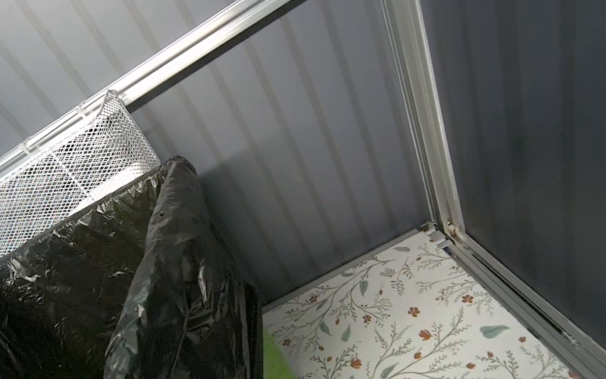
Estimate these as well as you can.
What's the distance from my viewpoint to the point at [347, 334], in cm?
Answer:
54.2
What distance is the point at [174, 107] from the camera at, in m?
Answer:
0.474
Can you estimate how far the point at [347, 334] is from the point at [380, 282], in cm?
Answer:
10.7
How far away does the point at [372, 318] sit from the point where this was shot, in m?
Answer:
0.550
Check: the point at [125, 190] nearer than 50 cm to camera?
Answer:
yes
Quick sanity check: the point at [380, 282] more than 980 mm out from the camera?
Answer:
no
